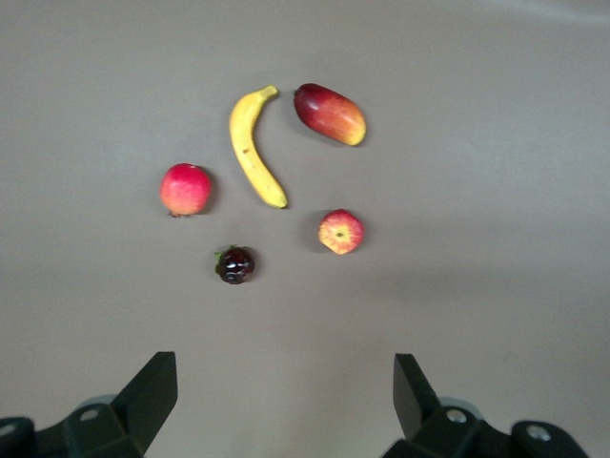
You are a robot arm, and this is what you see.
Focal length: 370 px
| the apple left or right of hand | right |
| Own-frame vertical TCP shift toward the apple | up |
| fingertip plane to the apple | 16 inches |
